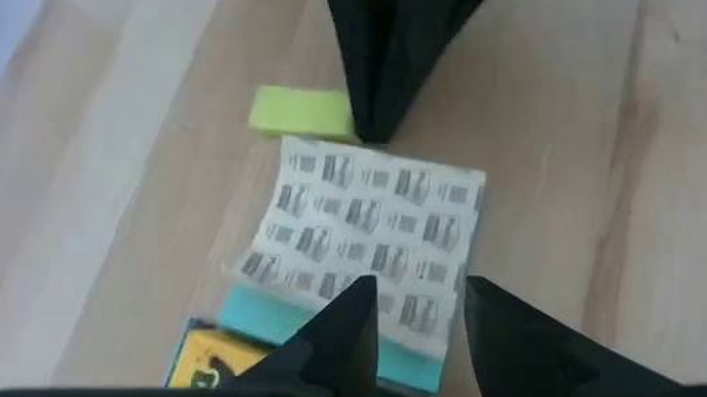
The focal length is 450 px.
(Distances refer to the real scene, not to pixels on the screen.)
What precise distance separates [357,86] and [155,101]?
4.20 inches

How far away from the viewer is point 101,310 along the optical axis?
18.7 centimetres

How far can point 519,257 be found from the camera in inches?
6.05

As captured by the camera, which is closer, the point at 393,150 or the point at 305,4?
the point at 393,150

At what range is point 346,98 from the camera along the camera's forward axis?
19.1 cm

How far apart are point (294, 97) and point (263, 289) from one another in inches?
3.32

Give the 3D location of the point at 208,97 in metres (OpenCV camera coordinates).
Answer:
(-0.066, -0.046, 0.211)

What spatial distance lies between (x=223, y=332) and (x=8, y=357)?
0.106 meters

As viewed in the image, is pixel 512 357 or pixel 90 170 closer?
pixel 512 357

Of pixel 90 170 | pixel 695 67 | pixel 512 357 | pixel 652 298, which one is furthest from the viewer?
pixel 90 170

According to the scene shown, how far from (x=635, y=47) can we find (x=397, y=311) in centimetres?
13.7

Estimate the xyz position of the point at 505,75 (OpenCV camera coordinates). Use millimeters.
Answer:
(61, -49, 178)

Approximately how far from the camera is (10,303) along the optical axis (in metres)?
0.199

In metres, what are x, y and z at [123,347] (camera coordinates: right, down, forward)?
(-0.090, 0.059, 0.179)

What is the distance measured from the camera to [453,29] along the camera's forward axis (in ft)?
0.482

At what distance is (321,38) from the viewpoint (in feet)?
0.678

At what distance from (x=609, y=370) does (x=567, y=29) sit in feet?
0.523

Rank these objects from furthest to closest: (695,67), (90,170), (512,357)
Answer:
(90,170)
(695,67)
(512,357)

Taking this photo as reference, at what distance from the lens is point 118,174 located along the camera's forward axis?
0.208m

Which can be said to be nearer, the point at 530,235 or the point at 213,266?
the point at 530,235

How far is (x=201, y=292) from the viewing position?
0.588 feet

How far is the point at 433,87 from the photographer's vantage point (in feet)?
0.604

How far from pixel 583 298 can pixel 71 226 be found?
21.2cm
